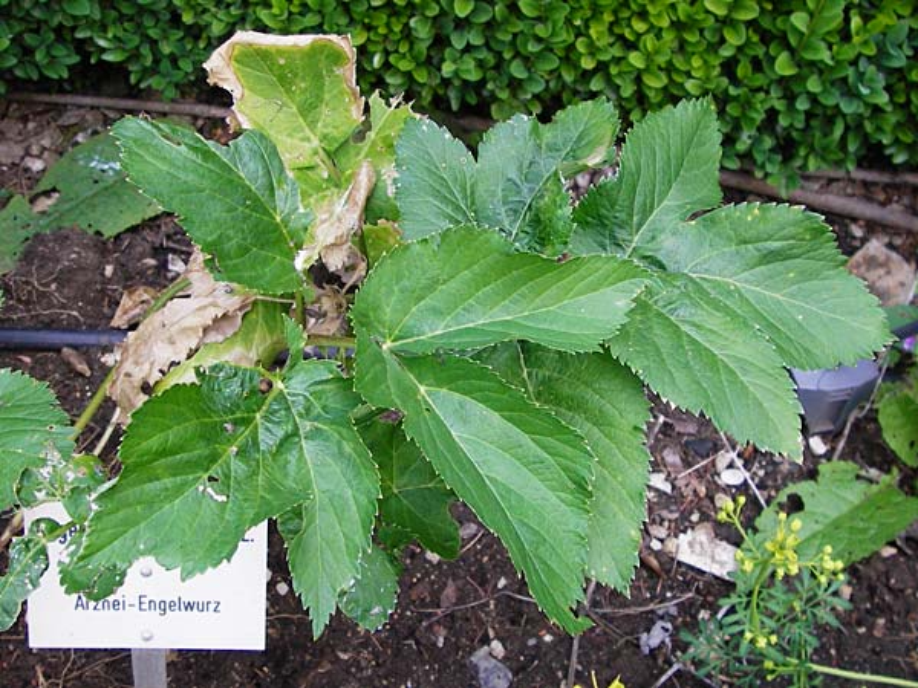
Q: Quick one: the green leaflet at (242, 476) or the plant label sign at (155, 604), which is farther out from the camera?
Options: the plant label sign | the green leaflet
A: the plant label sign
